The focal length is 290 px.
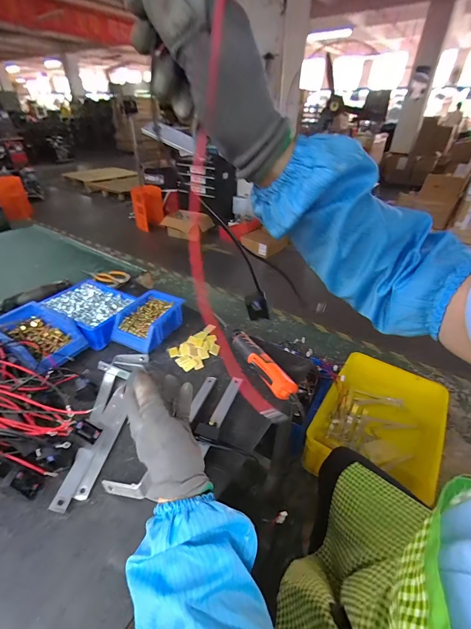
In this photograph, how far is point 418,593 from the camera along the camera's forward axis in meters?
0.212

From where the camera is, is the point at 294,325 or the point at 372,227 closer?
the point at 372,227

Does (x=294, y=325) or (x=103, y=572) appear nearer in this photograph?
(x=103, y=572)

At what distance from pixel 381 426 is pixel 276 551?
717mm

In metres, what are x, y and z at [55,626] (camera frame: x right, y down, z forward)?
(-0.195, 0.337, 0.318)

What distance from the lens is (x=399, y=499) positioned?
0.575 m

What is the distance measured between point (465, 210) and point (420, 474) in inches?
79.33

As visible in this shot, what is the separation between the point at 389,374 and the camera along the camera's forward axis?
1.426 meters

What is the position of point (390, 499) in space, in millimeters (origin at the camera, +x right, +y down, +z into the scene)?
(309, 368, 587)

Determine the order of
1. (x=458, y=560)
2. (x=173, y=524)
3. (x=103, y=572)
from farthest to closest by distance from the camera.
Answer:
(x=103, y=572)
(x=173, y=524)
(x=458, y=560)

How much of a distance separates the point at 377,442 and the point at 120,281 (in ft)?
4.056

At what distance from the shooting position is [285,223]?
10.79 inches

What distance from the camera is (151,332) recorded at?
64.8 cm

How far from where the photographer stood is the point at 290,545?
0.953 m

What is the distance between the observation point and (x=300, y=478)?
1.151 metres

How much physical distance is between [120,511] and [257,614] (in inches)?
8.61

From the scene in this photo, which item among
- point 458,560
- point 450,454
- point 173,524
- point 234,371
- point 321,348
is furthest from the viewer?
point 321,348

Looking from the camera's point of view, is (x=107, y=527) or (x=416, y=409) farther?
(x=416, y=409)

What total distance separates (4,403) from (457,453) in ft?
5.323

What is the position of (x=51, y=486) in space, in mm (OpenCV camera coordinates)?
(-272, 252, 433)

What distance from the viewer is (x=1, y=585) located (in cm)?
34.2

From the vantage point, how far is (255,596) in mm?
276

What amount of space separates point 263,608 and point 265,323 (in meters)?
1.777
